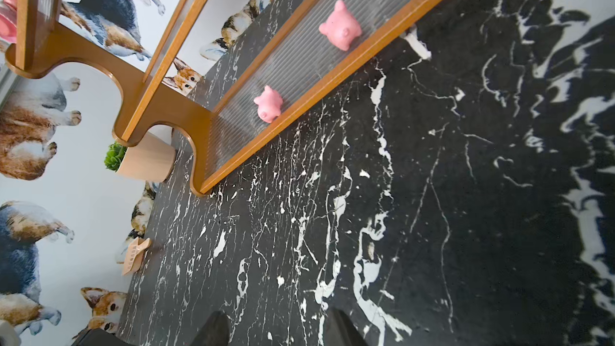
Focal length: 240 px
Input: Looking at the pink pig toy @ (x=340, y=28), how wide is it?
Output: The true width of the pink pig toy @ (x=340, y=28) is 3.6 cm.
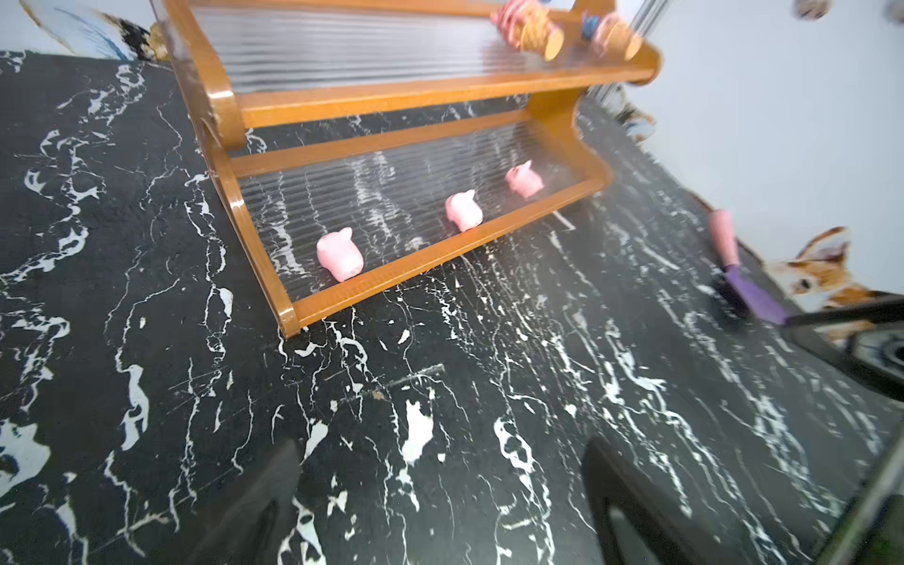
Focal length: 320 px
Input: Looking at the pink pig @ (x=340, y=257), how wide is it?
Output: The true width of the pink pig @ (x=340, y=257) is 3.4 cm.
